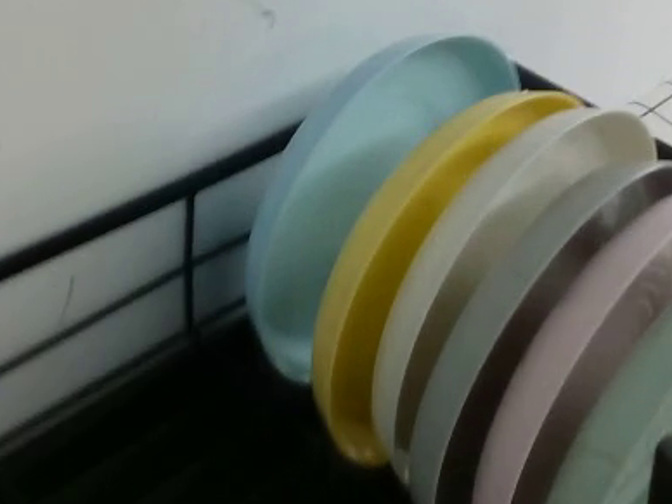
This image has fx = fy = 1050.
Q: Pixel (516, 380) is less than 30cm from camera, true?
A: no
